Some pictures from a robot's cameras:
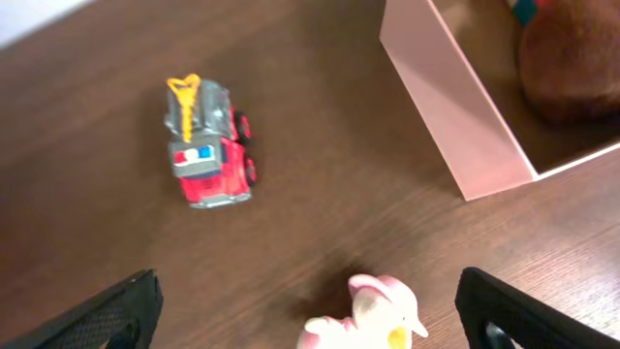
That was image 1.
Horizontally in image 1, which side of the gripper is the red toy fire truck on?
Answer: Left.
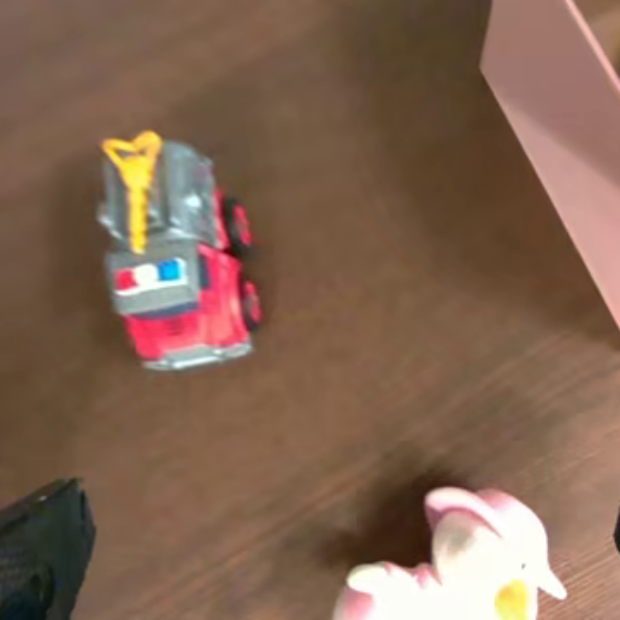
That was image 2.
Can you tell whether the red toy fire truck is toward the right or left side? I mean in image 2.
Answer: Left.
